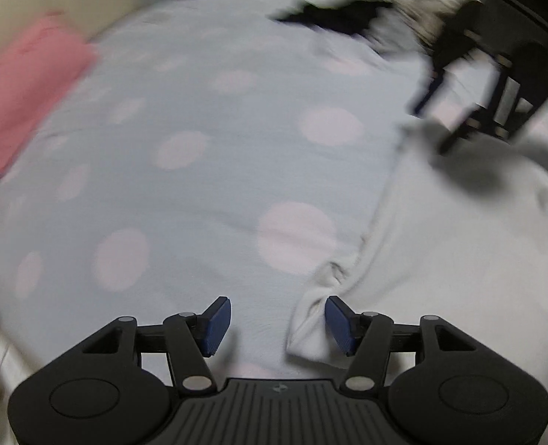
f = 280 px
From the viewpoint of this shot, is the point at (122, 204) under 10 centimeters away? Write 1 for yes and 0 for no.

0

